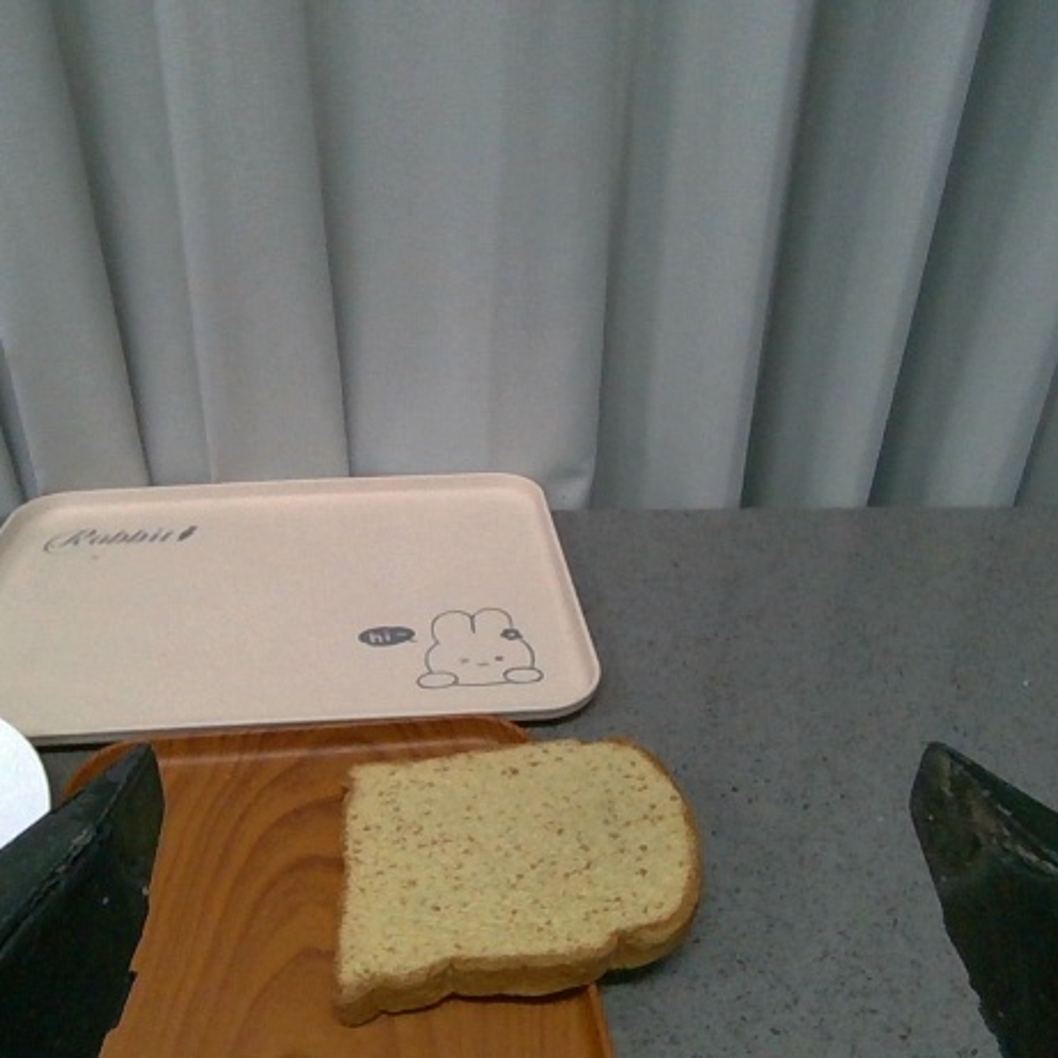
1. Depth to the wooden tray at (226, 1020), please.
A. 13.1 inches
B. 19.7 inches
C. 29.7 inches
A.
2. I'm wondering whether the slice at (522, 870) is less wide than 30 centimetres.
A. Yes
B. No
A.
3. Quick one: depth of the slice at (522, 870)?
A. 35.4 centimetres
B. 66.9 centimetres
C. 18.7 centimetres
A.
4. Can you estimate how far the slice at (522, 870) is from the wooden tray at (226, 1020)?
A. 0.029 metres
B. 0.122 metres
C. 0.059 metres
B.
